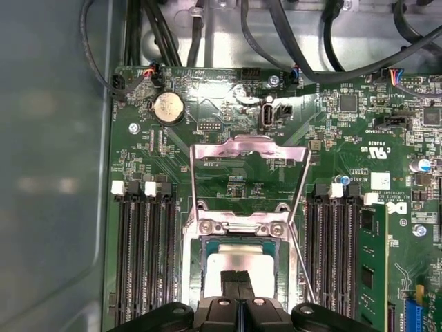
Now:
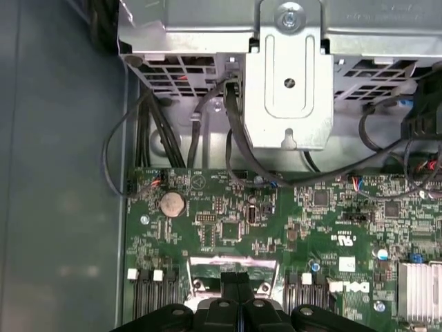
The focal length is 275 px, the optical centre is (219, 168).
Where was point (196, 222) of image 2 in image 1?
[198, 131]
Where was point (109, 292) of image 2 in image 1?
[87, 209]
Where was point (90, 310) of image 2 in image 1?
[59, 217]
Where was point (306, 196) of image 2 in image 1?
[330, 100]
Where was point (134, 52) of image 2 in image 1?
out of view
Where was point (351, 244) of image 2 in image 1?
[384, 157]
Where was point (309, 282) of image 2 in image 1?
[340, 194]
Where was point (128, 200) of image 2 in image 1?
[114, 105]
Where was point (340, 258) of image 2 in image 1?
[372, 173]
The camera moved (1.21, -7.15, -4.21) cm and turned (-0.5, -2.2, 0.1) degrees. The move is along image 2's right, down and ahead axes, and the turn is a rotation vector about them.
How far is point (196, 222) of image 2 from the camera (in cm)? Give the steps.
In image 1: (198, 131)
Lens distortion: small
Without the rotation = (198, 131) rotated by (0.5, 2.2, -0.1) degrees = (209, 129)
Shift in y = 129 - 222 = -93 px
Pixels from centre = 129 - 168 = -39 px
Depth = (focal length * move down - pixels from centre * move ahead) / shift = (275 * (-7.15) - (-39) * (-4.21)) / (-93) = (-1966.25 - 164.19) / (-93) = -2130.44 / (-93) = 22.9 cm
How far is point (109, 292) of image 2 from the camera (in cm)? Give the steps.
In image 1: (87, 209)
Lens distortion: small
Without the rotation = (87, 209) rotated by (0.5, 2.2, -0.1) degrees = (100, 206)
Shift in y = 206 - 292 = -86 px
Pixels from centre = 206 - 168 = 38 px
Depth = (focal length * move down - pixels from centre * move ahead) / shift = (275 * (-7.15) - 38 * (-4.21)) / (-86) = (-1966.25 - (-159.98)) / (-86) = -1806.27 / (-86) = 21.0 cm
